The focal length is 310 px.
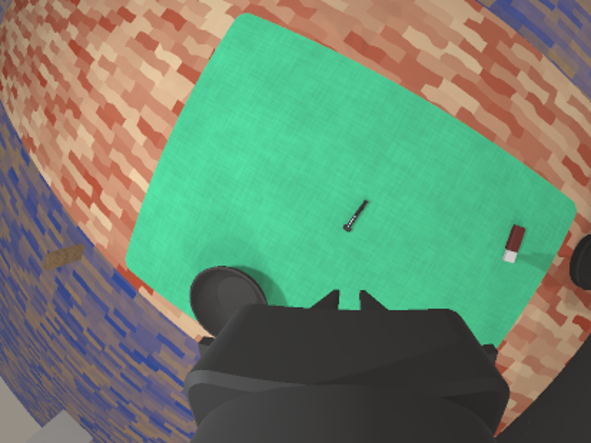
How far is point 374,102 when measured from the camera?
341 mm

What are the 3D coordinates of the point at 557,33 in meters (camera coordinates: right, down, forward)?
(1.157, -0.828, 0.808)

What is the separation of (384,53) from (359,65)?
3.5 centimetres

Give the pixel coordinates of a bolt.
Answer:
[355,216]

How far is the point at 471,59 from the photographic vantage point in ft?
0.998

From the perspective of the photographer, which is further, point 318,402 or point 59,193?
point 59,193

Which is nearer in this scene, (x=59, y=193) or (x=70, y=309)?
(x=59, y=193)

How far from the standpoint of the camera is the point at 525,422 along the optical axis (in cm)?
37.7

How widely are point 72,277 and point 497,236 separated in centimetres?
206.8

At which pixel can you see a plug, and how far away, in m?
[514,243], 0.323 m

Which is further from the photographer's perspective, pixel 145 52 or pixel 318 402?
pixel 145 52

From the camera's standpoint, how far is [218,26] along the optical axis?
0.363 meters

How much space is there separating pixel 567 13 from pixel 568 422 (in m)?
1.641

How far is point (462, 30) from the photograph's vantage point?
0.299 metres

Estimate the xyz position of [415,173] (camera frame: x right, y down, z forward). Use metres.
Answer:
(0.145, -0.057, 0.346)

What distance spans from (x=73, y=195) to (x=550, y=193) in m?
0.770

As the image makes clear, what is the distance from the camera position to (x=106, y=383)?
1.664 metres

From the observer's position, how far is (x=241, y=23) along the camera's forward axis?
35.5cm

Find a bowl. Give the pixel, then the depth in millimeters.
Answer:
(222, 296), 422 millimeters

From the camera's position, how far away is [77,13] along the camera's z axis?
41.2 centimetres
